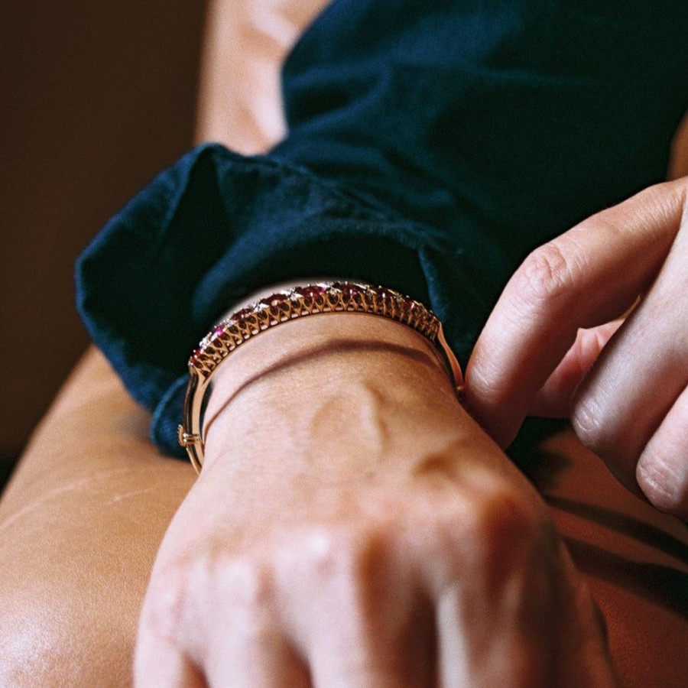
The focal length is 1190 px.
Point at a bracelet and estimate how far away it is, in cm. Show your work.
Pixel: (290, 312)
Edges: (189, 374), (419, 303)
Apparent size = √((419 - 189)² + (374 - 303)²) = 241 px
Real size ≈ 5.5 cm
Distance from the camera = focal length · real size / apparent size = 1190 · 5.5 / 241 = 27.2 cm
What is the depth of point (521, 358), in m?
0.261
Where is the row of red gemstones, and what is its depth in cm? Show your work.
Pixel: (294, 296)
Edges: (191, 355), (418, 303)
Apparent size = √((418 - 191)² + (355 - 303)²) = 233 px
Real size ≈ 5.4 cm
Distance from the camera = focal length · real size / apparent size = 1190 · 5.4 / 233 = 27.6 cm
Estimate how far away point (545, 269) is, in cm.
26.0
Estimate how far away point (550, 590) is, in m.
0.219
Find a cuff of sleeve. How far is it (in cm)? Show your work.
Pixel: (241, 255)
Edges: (79, 289), (449, 237)
Apparent size = √((449 - 79)² + (289 - 237)²) = 374 px
Real size ≈ 10.5 cm
Distance from the camera = focal length · real size / apparent size = 1190 · 10.5 / 374 = 33.4 cm
